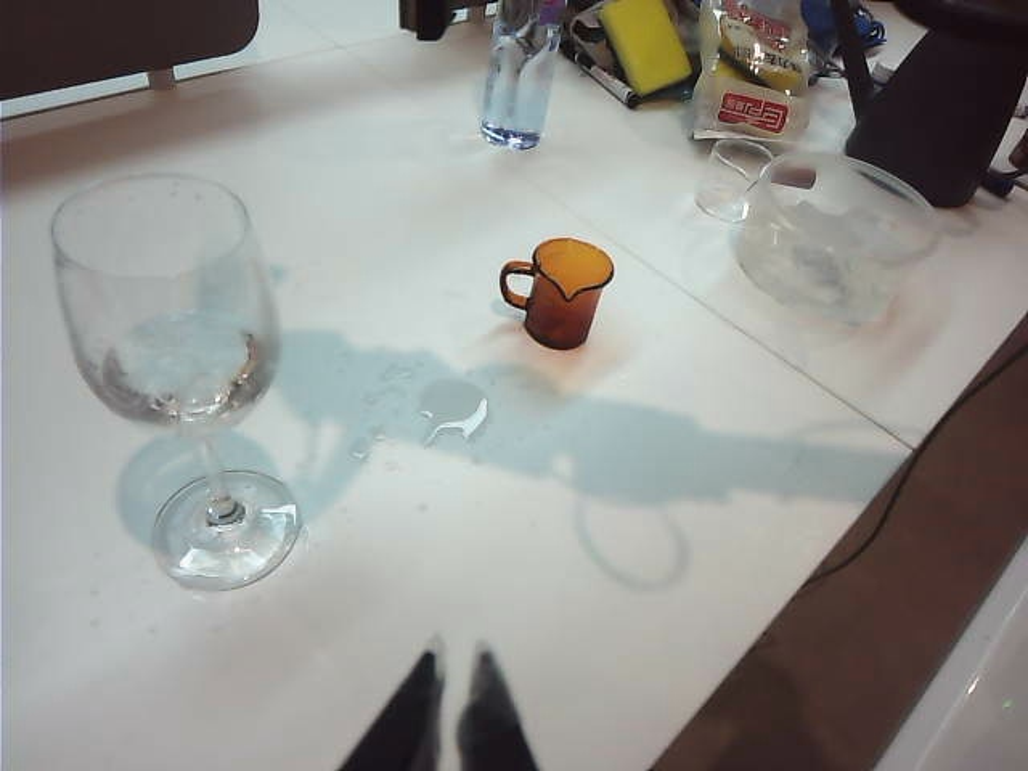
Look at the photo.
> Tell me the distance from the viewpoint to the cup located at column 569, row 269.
~20.3 in
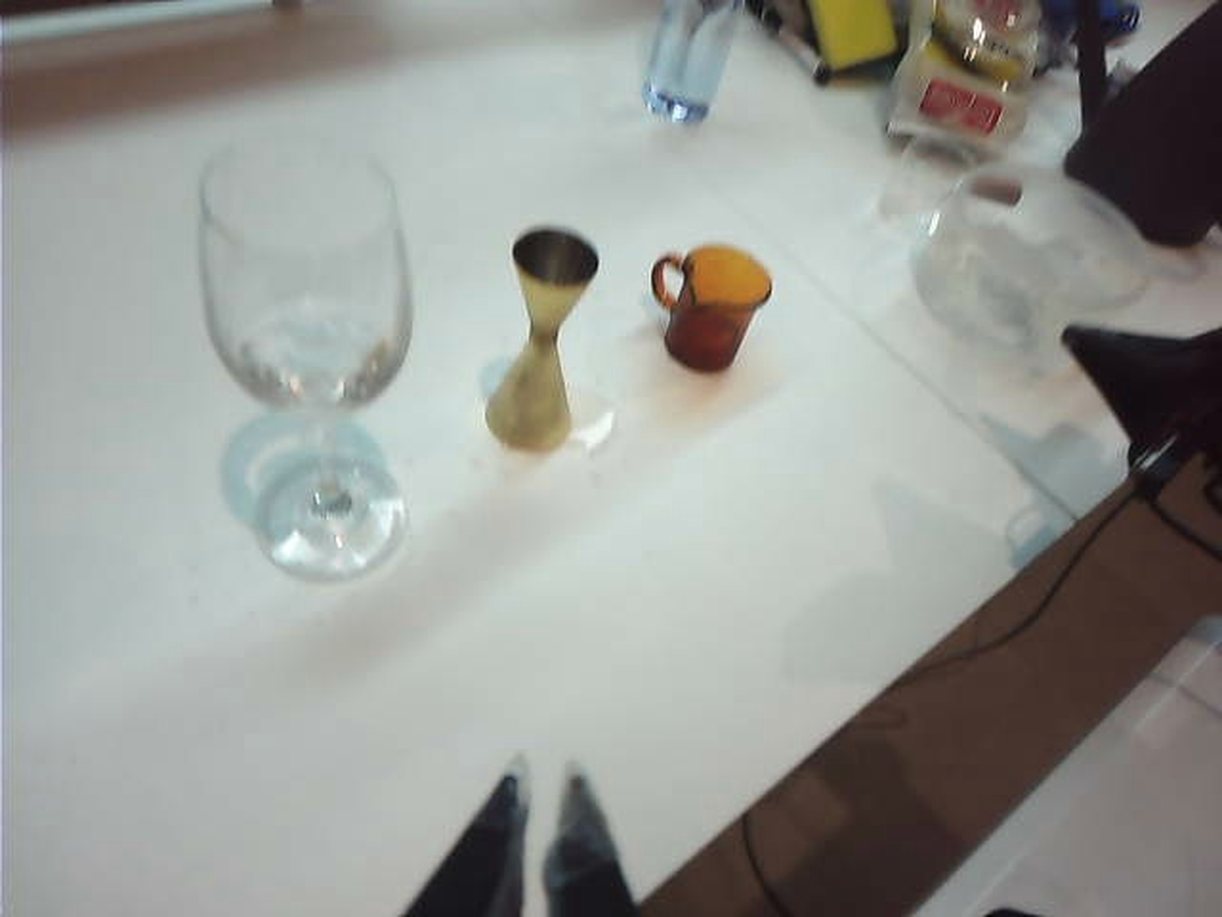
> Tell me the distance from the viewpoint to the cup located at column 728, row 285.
~21.6 in
